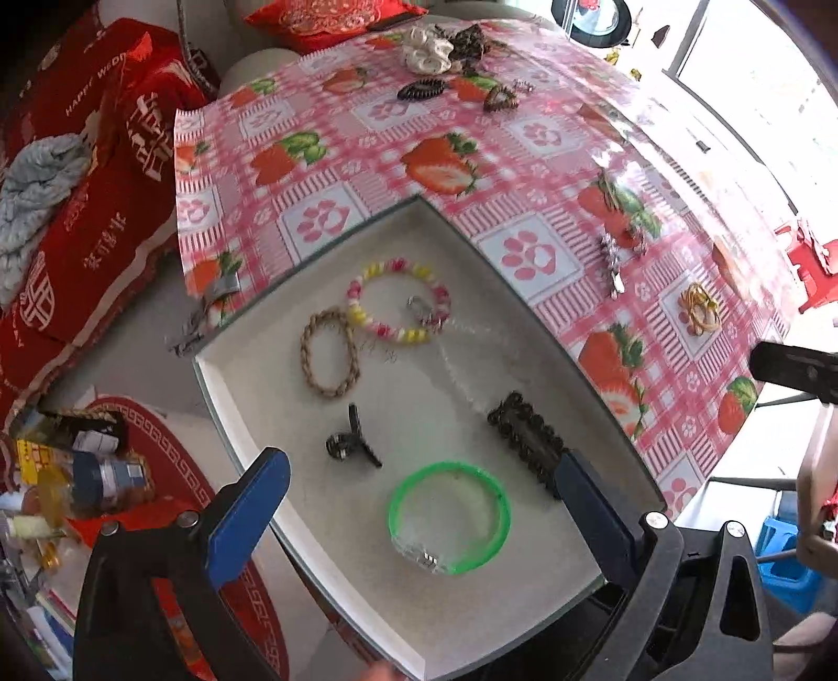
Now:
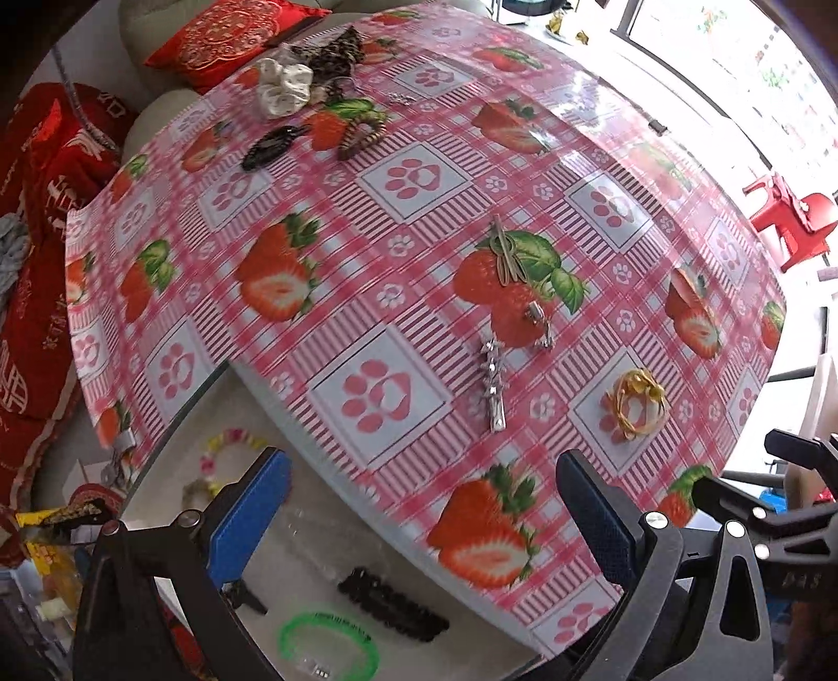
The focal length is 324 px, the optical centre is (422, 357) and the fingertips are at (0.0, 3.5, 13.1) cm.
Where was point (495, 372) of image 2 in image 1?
[613, 255]
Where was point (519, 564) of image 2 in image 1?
[634, 420]
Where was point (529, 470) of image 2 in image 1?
[638, 333]
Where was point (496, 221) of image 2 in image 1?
[602, 173]
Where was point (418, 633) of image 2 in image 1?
[553, 483]
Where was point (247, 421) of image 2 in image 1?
[415, 255]
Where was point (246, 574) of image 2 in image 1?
[368, 417]
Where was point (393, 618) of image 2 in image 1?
[538, 459]
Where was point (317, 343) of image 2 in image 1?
[481, 213]
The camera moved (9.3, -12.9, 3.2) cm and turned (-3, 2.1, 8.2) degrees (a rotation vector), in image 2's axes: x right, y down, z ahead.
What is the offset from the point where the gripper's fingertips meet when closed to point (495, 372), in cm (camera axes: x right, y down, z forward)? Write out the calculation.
Same point in image 1: (613, 255)
Lens distortion: too large to triangulate
Estimated depth ~ 19.9 cm
Right of the camera = (x - centre x) * depth / focal length = (495 - 422) * 19.9 / 324 = 4.5 cm
Down from the camera = (y - centre y) * depth / focal length = (372 - 357) * 19.9 / 324 = 0.9 cm
From the fingertips = (right, down, depth) - fingertips = (4.5, 0.9, 19.9) - (0.0, 3.5, 13.1) = (4.5, -2.6, 6.8) cm
Between the fingers? no
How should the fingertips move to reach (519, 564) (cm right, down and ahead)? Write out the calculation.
Same point in image 1: (634, 420)
Lens distortion: too large to triangulate
Estimated depth ~ 18.2 cm
Right of the camera ~ 6.6 cm
Down from the camera ~ 14.2 cm
From the fingertips = (right, down, depth) - fingertips = (6.6, 14.2, 18.2) - (0.0, 3.5, 13.1) = (6.6, 10.7, 5.1) cm
Between the fingers? no
